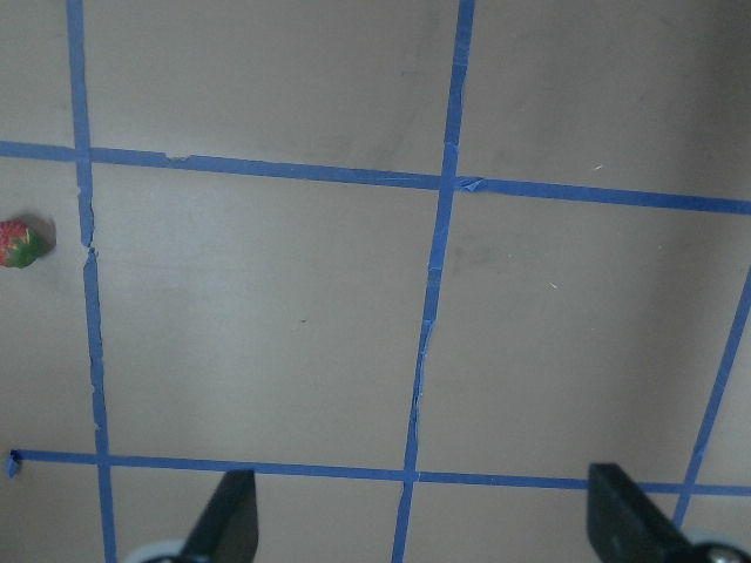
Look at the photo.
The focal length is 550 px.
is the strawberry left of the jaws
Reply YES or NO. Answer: YES
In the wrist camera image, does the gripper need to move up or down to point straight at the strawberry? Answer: up
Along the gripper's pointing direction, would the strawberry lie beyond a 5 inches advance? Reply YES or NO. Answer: YES
